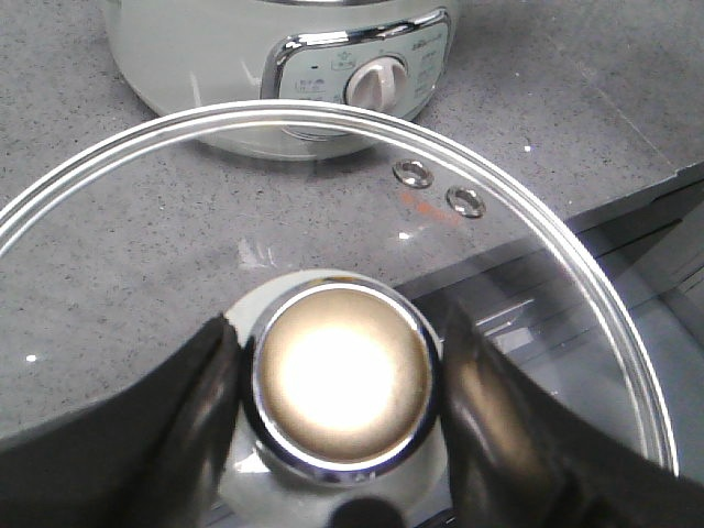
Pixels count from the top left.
Guess how far the point at x=102, y=106 is from the lens. I need it in centimetres. Answer in JSON. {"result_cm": 39.0}
How far do you reckon the point at x=332, y=150 is from the point at x=631, y=151 in centimetres? Answer in JSON. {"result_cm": 25.1}
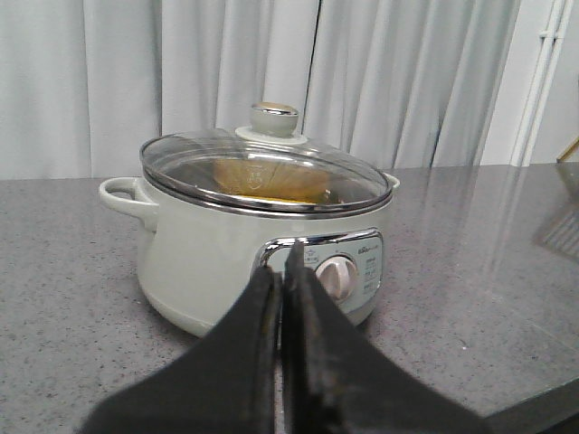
Guess how far the point at x=145, y=61 is from the lens. I need it in centimetres. Answer in JSON. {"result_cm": 74.2}
How far do you reckon the point at x=177, y=123 is from the point at x=145, y=61 in centimetres? Answer in JSON. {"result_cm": 11.6}
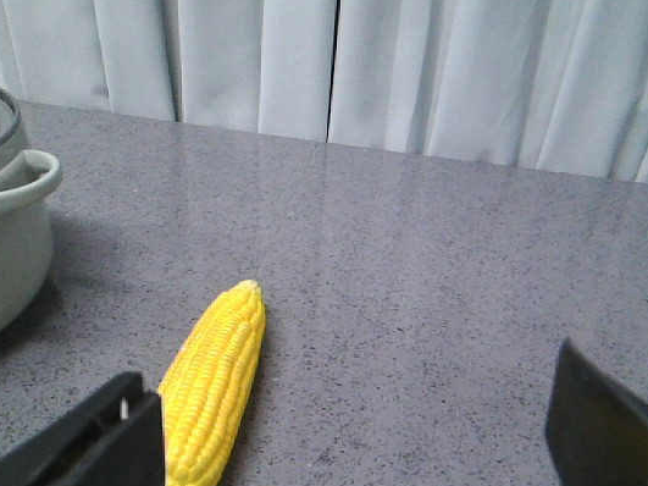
Guess how far the point at x=269, y=335 is from the lens. I need it in centimetres. Answer in JSON. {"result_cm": 44.3}
How far do you reckon the point at x=552, y=399 is from the point at x=197, y=42 in centimetres? Answer in JSON. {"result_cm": 70.5}
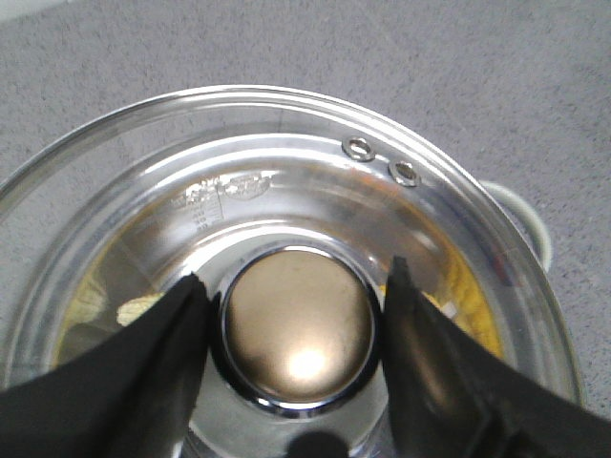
Guess how far the point at x=235, y=329 is from the lens. I need it in centimetres. Answer in JSON. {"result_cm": 11.0}
How far do you reckon the point at x=294, y=281 is from the point at x=235, y=329 in centimetres? Answer in JSON. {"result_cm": 1.8}
